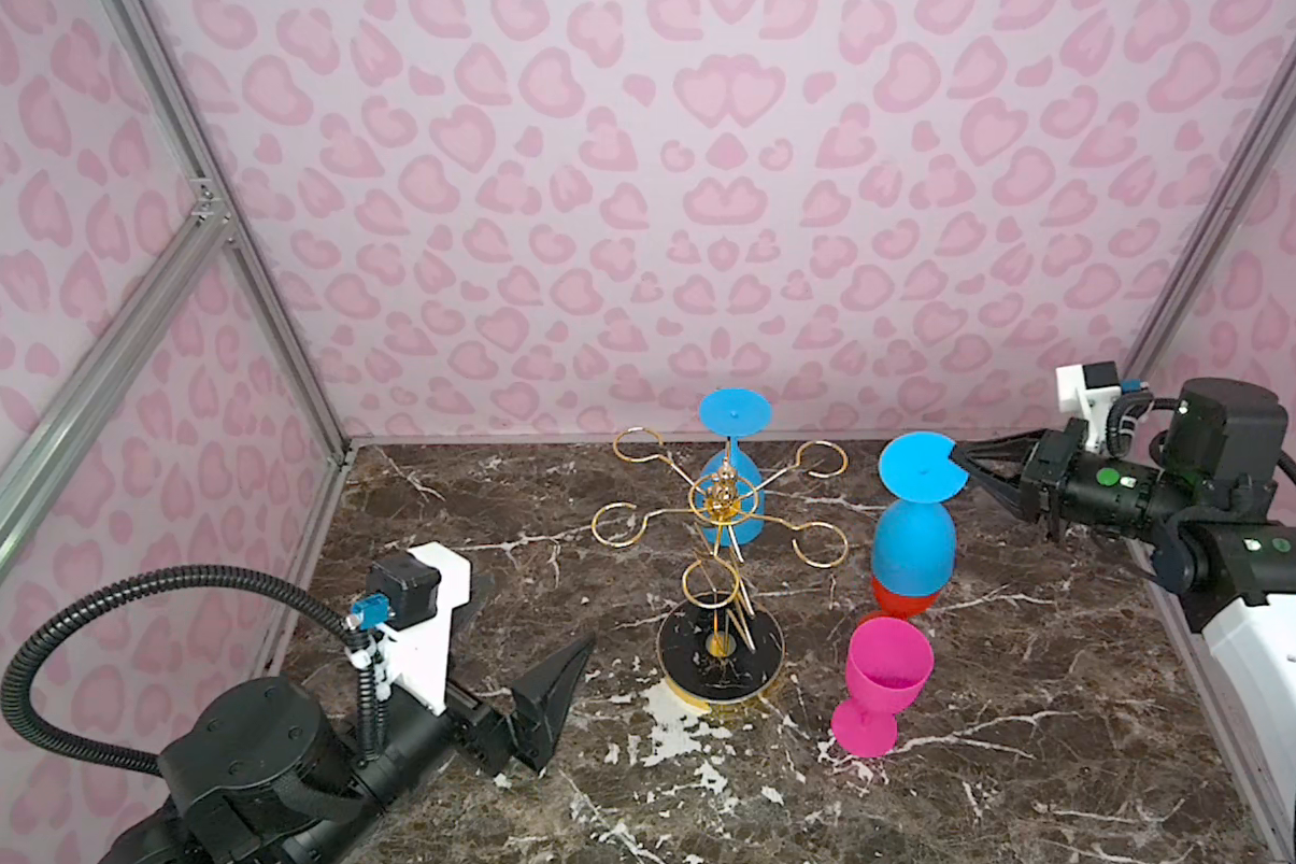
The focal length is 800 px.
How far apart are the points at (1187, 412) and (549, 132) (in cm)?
71.7
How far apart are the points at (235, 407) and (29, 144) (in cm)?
36.9
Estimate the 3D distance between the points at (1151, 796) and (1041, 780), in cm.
11.6
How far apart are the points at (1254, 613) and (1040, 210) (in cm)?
67.0
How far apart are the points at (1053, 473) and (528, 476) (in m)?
0.77
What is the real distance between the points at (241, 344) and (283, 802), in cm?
83.0
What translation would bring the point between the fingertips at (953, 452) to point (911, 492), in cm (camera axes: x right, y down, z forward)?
-3.9, 3.5, -0.9
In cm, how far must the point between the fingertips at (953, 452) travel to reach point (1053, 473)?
10.8
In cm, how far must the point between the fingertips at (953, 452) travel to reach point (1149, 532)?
16.5
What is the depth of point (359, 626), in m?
0.41
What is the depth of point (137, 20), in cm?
78.9
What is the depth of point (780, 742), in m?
0.92
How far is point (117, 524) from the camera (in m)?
0.81
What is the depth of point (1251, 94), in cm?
88.5
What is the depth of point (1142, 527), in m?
0.60
